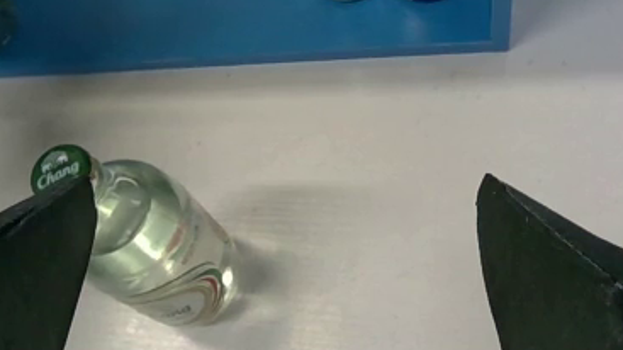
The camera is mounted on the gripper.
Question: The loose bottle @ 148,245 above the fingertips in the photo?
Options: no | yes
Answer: no

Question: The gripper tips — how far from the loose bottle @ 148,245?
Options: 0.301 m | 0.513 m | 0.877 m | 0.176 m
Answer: 0.176 m

